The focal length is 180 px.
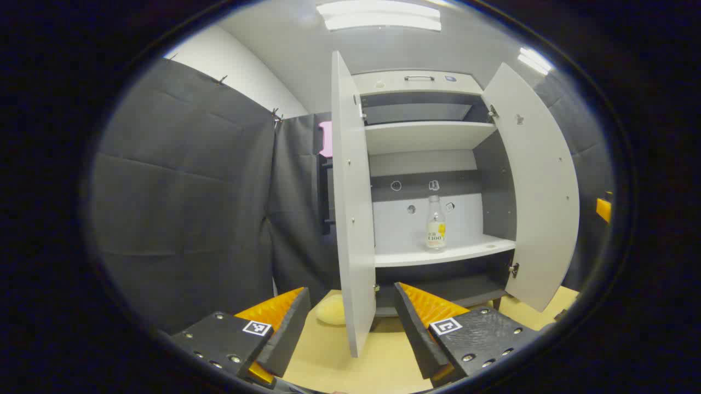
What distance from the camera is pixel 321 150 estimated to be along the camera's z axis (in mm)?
1065

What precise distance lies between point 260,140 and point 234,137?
0.779 ft

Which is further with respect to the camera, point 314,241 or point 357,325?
point 314,241

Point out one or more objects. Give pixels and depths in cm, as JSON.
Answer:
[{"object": "bottle", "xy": [436, 223], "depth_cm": 49.9}]

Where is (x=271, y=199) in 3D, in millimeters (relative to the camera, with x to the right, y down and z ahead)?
(-491, -1, 1024)

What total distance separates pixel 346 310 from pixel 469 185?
0.759m

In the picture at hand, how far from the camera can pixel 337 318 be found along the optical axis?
1.634 feet

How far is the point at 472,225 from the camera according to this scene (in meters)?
0.647

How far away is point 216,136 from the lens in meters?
0.702

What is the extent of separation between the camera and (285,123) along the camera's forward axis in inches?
46.43

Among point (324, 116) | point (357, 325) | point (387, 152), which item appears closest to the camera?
point (357, 325)

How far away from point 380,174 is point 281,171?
0.660 meters

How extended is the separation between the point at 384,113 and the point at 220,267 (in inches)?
43.51

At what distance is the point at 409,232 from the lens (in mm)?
716

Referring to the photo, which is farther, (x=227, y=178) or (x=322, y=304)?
(x=227, y=178)

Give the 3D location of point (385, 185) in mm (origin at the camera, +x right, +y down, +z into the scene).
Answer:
(157, -72, 755)

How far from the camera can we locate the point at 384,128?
1.713 ft

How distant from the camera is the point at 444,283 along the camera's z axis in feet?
1.875
